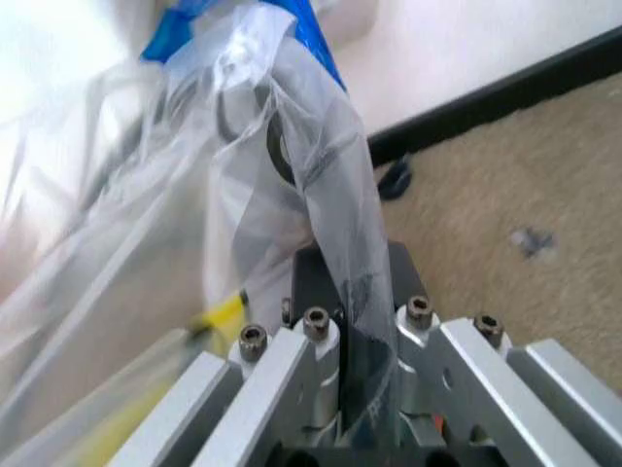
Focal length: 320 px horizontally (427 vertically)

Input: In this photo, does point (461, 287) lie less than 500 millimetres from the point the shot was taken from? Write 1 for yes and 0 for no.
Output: 1
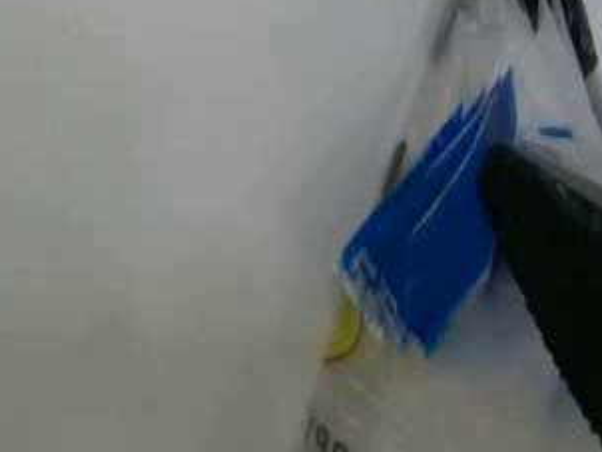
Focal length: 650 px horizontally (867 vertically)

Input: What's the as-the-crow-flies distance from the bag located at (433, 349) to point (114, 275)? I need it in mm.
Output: 190 millimetres.
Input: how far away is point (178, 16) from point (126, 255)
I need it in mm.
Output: 110 millimetres.
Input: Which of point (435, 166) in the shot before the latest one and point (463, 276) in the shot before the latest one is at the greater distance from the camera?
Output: Point (435, 166) in the shot before the latest one.
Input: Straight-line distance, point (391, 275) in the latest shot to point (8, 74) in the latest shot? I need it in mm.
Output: 242 millimetres.
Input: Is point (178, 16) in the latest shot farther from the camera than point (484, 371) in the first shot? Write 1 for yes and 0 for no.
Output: 1
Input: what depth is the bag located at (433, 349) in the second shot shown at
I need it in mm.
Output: 405 millimetres.
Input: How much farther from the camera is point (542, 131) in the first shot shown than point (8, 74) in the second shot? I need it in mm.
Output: 86 millimetres.
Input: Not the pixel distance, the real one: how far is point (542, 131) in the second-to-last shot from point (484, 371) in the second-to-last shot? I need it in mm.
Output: 447 millimetres.
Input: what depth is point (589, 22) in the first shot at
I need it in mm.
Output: 358 millimetres.
